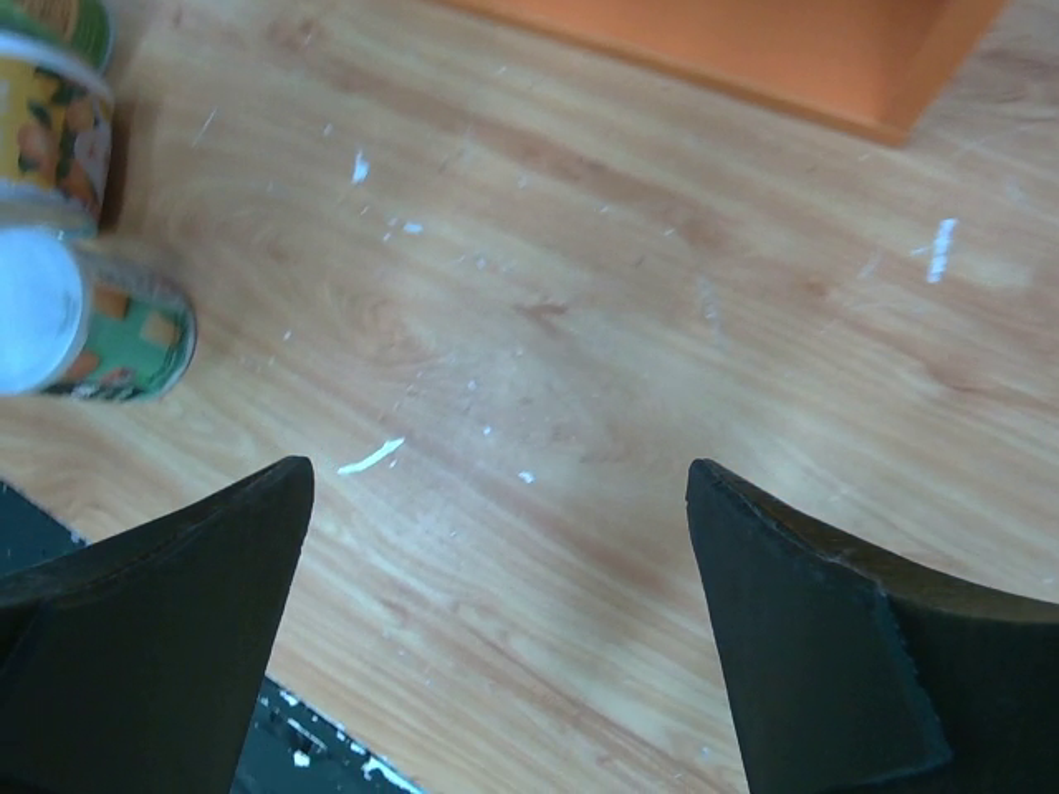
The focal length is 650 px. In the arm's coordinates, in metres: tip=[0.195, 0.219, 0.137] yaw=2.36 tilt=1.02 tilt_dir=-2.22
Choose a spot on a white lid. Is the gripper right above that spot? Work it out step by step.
White lid: pixel (42, 285)
Going straight down, the gripper lands at: (573, 481)
Error right in the picture ~ -0.202 m
Error up in the picture ~ 0.076 m
Picture right, in the arm's axes = (cos(yaw), sin(yaw)) = (cos(2.36), sin(2.36)) = (-0.710, 0.704)
Picture up, in the arm's axes = (-sin(yaw), cos(yaw)) = (-0.704, -0.710)
Move = error right * picture right + error up * picture up = -0.202 * (-0.710, 0.704) + 0.076 * (-0.704, -0.710) = (0.090, -0.196) m
Goal = tip + move = (0.195, 0.219) + (0.090, -0.196) = (0.285, 0.023) m
Length of the move = sqrt(0.090**2 + (-0.196)**2) = 0.216 m
Lined up (within 0.02 m)? 0.216 >= 0.02, so no
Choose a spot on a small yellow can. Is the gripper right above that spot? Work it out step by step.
Small yellow can: pixel (57, 106)
Going straight down, the gripper lands at: (573, 481)
Error right in the picture ~ -0.231 m
Error up in the picture ~ 0.169 m
Picture right, in the arm's axes = (cos(yaw), sin(yaw)) = (cos(2.36), sin(2.36)) = (-0.710, 0.704)
Picture up, in the arm's axes = (-sin(yaw), cos(yaw)) = (-0.704, -0.710)
Move = error right * picture right + error up * picture up = -0.231 * (-0.710, 0.704) + 0.169 * (-0.704, -0.710) = (0.045, -0.283) m
Goal = tip + move = (0.195, 0.219) + (0.045, -0.283) = (0.240, -0.064) m
Length of the move = sqrt(0.045**2 + (-0.283)**2) = 0.287 m
Lined up (within 0.02 m)? 0.287 >= 0.02, so no
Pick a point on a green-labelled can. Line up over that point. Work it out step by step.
Green-labelled can: pixel (93, 326)
Going straight down, the gripper lands at: (573, 481)
Error right in the picture ~ -0.185 m
Error up in the picture ~ 0.060 m
Picture right, in the arm's axes = (cos(yaw), sin(yaw)) = (cos(2.36), sin(2.36)) = (-0.710, 0.704)
Picture up, in the arm's axes = (-sin(yaw), cos(yaw)) = (-0.704, -0.710)
Move = error right * picture right + error up * picture up = -0.185 * (-0.710, 0.704) + 0.060 * (-0.704, -0.710) = (0.089, -0.173) m
Goal = tip + move = (0.195, 0.219) + (0.089, -0.173) = (0.284, 0.046) m
Length of the move = sqrt(0.089**2 + (-0.173)**2) = 0.195 m
Lined up already (within 0.02 m)? 0.195 >= 0.02, so no
